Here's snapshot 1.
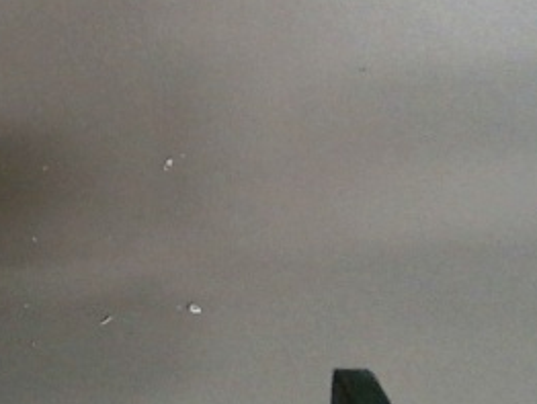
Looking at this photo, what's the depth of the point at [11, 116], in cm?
26.7 cm.
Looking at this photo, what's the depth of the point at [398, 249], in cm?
30.2 cm.
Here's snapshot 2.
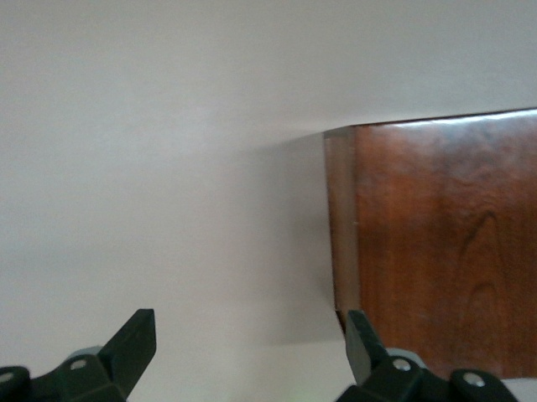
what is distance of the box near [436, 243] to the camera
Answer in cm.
38.7 cm.
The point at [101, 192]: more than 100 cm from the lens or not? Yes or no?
No.
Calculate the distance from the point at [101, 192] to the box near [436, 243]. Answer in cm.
56.0 cm.
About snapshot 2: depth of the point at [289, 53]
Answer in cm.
55.3 cm.
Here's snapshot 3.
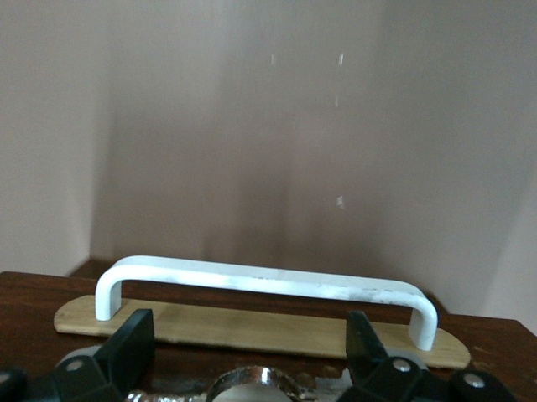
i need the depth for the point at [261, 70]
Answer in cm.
26.3 cm.
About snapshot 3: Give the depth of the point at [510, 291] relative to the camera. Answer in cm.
32.9 cm.
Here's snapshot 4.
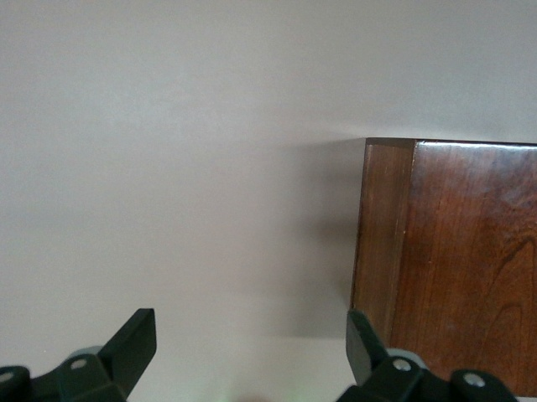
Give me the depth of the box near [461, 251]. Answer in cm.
40.7 cm.
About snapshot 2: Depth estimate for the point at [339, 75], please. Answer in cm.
55.8 cm.
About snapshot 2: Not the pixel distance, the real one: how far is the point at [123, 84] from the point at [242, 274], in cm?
40.5 cm.
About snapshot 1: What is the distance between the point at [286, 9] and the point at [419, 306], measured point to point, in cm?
12.0 cm.
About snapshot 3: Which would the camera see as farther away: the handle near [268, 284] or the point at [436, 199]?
The point at [436, 199].
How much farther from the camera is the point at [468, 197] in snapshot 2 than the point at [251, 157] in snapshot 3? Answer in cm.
9.0 cm.
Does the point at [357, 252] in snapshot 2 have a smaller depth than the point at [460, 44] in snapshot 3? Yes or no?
No.
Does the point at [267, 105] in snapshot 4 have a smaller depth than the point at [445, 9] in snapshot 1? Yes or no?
No.
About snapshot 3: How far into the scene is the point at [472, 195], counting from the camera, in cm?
29.6 cm.
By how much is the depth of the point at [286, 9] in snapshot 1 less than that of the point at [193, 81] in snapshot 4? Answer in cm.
29.9 cm.
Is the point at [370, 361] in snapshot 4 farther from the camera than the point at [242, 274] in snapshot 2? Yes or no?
No.
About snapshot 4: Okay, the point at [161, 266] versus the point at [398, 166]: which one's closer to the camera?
The point at [398, 166].
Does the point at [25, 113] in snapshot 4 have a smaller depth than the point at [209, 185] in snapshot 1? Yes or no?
No.
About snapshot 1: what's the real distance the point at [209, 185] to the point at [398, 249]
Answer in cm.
7.3 cm.
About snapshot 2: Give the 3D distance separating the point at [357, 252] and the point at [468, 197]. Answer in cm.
14.4 cm.
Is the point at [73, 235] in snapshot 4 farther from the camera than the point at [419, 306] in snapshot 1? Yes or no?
Yes.
